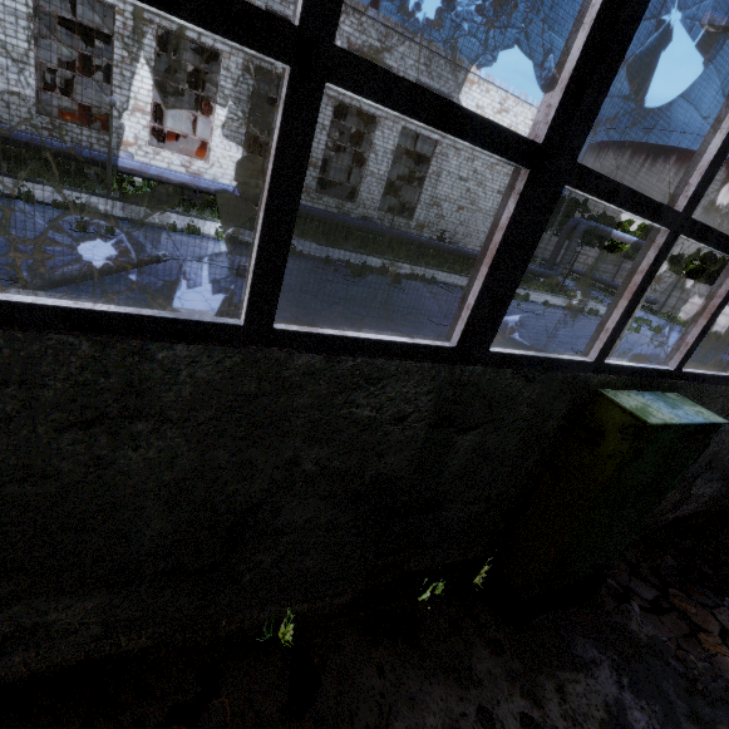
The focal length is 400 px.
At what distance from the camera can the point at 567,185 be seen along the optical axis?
7.42 feet

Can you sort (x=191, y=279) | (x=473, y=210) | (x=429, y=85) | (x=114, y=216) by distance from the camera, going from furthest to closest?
(x=473, y=210) → (x=429, y=85) → (x=114, y=216) → (x=191, y=279)

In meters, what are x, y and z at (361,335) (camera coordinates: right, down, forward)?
(-0.02, -0.17, 2.25)

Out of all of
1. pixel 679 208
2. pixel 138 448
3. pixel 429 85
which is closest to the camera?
pixel 138 448

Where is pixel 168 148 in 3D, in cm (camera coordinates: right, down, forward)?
(-1121, -1237, 2262)

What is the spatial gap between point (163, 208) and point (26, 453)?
56.2 ft

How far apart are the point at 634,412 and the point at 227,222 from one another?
1754cm

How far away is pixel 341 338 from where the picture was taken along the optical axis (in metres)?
2.18

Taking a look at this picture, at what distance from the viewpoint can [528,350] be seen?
2.98 metres

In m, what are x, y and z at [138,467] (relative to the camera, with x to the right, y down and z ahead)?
(-1.14, 0.51, 2.03)

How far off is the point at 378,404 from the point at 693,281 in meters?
46.3

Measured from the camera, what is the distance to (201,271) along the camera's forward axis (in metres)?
11.0

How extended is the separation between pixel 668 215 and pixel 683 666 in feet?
14.9

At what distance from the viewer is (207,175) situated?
2173 centimetres

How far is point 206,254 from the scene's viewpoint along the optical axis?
41.3 ft

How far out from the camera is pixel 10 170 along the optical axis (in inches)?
546

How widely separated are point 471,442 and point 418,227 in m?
27.6

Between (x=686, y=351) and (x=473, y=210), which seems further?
(x=473, y=210)

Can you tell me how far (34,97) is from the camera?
17613 millimetres

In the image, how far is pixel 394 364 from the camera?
237cm

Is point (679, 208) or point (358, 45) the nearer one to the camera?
point (679, 208)

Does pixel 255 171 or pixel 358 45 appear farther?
pixel 255 171

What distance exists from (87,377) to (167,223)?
46.0 feet
